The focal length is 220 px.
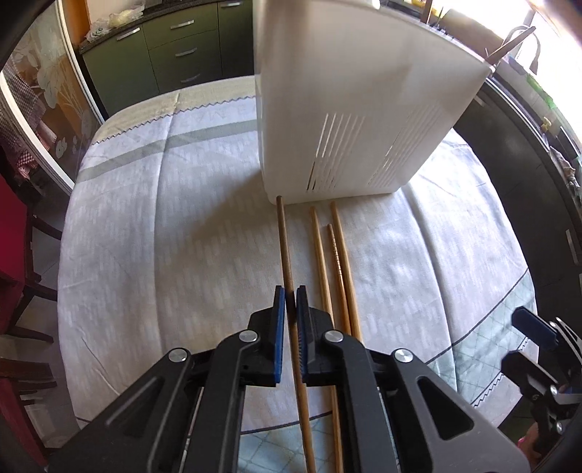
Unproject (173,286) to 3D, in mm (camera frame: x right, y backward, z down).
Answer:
(-89, -154, 37)

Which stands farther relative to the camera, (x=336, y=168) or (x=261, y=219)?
(x=261, y=219)

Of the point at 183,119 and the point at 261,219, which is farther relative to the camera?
the point at 183,119

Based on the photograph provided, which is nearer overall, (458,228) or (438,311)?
(438,311)

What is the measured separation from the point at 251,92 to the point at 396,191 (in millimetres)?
226

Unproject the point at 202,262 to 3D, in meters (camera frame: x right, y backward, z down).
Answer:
(-0.067, -0.163, 0.019)

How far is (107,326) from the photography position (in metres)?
0.132

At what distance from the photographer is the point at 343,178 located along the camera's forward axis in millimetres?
163

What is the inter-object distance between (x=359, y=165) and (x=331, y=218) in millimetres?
54

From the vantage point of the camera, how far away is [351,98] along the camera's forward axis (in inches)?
3.60

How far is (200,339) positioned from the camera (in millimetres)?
141

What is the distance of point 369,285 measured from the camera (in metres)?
0.166

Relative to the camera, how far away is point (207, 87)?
0.261 meters

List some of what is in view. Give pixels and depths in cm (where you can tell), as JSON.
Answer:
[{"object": "dark wooden chopstick", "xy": [284, 247]}, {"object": "white slotted utensil holder", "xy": [348, 120], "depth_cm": 10.7}, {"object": "red chair", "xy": [11, 237]}]

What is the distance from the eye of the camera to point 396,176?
0.563 feet

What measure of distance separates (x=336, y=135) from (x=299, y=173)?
40mm

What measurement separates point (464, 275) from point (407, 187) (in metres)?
0.112

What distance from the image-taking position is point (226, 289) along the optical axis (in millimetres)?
157
